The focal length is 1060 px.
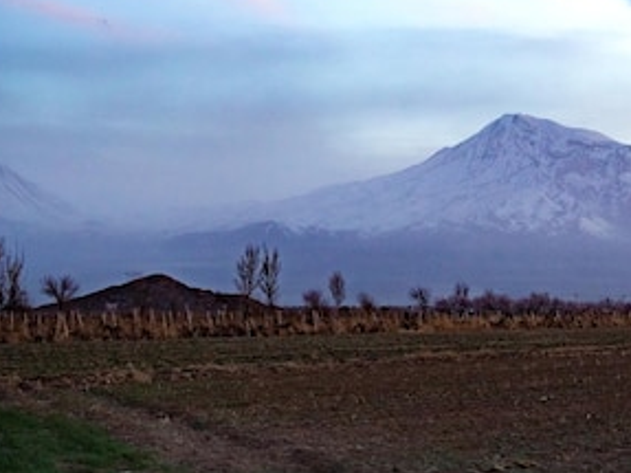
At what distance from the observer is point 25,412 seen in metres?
24.9

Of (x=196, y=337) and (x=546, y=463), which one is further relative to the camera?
(x=196, y=337)

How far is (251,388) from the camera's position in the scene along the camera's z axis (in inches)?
1229

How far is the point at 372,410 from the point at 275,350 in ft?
75.9

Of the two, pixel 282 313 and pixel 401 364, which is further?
pixel 282 313

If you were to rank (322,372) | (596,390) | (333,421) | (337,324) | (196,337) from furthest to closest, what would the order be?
(337,324), (196,337), (322,372), (596,390), (333,421)

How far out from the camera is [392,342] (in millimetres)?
56264

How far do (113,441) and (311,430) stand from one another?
4.11m

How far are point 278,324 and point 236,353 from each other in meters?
24.8

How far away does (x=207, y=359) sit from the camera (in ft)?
139

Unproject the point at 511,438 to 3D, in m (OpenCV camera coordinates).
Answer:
(3.71, 3.84, 20.07)

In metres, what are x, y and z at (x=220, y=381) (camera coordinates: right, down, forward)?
(-2.87, 4.47, 33.39)

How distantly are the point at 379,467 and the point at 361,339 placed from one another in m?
41.9

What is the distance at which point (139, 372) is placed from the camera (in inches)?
1386

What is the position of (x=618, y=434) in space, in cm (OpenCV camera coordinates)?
(581, 380, 2012)

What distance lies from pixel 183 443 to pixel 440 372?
17.0 m

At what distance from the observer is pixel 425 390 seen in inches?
1182

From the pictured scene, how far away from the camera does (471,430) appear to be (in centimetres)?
2149

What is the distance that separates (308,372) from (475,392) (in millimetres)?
9302

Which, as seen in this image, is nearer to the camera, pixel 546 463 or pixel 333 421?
pixel 546 463

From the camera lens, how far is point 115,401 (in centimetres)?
2821

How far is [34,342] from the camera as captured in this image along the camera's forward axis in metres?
55.8

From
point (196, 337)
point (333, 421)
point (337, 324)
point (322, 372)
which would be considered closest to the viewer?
point (333, 421)
